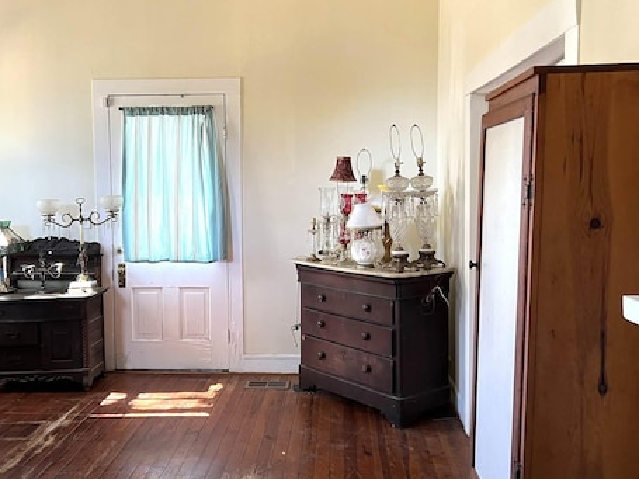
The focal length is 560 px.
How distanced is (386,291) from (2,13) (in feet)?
11.6

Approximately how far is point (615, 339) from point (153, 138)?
3477 mm

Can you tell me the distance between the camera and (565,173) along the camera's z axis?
1.37 m

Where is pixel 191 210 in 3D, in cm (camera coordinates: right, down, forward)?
(-96, -22, 414)

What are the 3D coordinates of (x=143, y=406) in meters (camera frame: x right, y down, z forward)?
(-1.16, 1.10, 3.64)

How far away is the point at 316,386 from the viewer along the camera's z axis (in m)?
3.84

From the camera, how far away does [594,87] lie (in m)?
1.37

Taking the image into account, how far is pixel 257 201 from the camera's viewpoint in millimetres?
4223

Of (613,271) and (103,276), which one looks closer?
(613,271)

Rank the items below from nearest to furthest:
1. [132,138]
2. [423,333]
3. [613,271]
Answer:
[613,271]
[423,333]
[132,138]

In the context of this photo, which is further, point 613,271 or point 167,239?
point 167,239

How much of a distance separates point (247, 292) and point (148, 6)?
2293mm

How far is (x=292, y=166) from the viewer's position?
4.21 meters

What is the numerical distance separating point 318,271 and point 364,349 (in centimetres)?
58

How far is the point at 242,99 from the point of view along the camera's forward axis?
416 cm

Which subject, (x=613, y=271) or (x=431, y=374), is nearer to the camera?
(x=613, y=271)

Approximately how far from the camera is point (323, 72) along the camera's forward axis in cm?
415

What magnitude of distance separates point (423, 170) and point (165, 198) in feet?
6.26

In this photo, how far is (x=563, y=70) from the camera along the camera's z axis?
1.37 meters

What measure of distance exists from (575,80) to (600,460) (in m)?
0.90

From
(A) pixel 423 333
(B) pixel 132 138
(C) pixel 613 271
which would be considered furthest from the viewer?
(B) pixel 132 138

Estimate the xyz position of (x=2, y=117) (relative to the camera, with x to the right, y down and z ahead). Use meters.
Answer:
(-2.46, -0.95, 4.14)

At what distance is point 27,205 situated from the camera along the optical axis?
13.7ft
